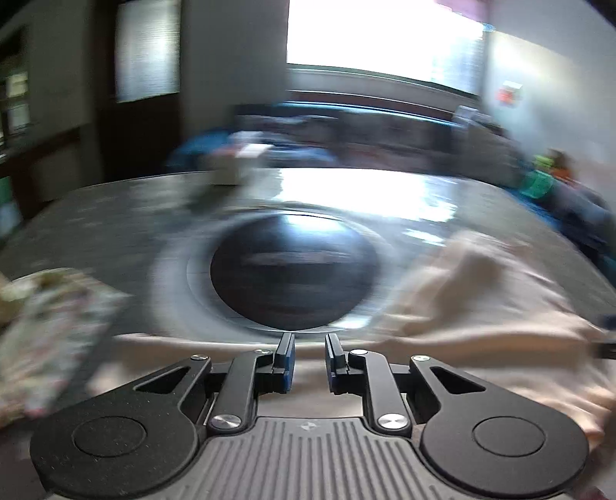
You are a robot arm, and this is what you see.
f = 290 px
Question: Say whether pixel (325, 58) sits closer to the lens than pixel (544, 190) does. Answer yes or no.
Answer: no

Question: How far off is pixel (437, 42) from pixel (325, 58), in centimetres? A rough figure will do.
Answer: Straight line: 122 cm.

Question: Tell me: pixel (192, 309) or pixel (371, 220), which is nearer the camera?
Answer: The nearer one is pixel (192, 309).

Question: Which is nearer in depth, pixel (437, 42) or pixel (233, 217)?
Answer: I'd say pixel (233, 217).

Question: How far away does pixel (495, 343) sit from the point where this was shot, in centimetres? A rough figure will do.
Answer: I'd say 21 cm.

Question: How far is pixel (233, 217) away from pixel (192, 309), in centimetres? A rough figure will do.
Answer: Roughly 19 cm.

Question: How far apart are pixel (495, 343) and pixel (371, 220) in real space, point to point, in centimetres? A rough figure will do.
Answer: approx 26 cm

